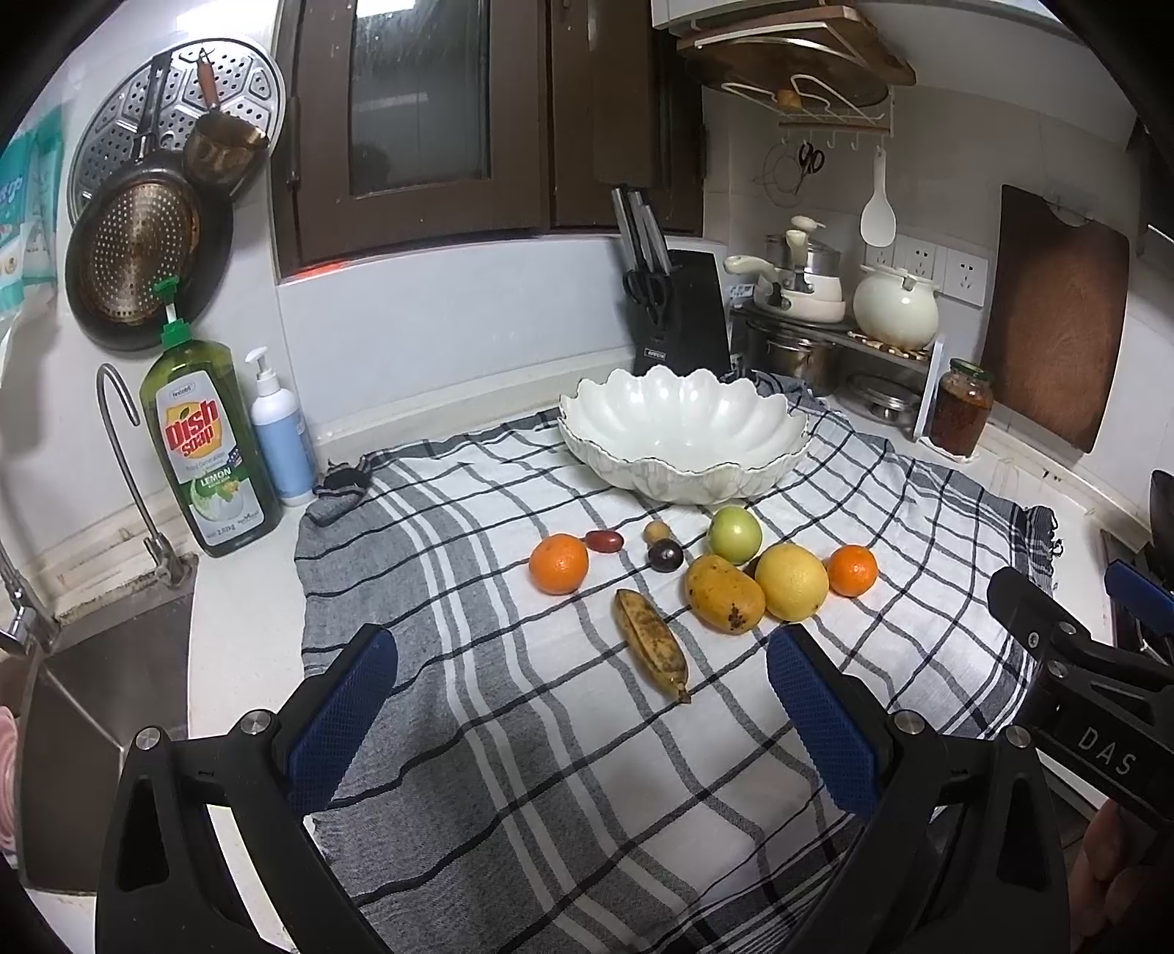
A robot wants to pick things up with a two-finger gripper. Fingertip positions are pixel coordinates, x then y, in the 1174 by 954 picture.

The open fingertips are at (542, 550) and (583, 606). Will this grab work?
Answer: Yes

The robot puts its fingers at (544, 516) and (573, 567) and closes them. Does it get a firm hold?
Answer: No

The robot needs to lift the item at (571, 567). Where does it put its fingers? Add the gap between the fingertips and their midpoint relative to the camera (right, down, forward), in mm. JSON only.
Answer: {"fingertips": [[514, 590], [605, 569]], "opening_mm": 75, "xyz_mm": [-16, 63, 350]}

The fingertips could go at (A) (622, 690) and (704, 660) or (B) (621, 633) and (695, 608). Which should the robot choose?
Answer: A

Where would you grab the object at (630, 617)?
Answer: [[618, 660], [682, 639]]

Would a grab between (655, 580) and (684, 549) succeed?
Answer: Yes

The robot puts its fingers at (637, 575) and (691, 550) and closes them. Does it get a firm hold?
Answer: Yes

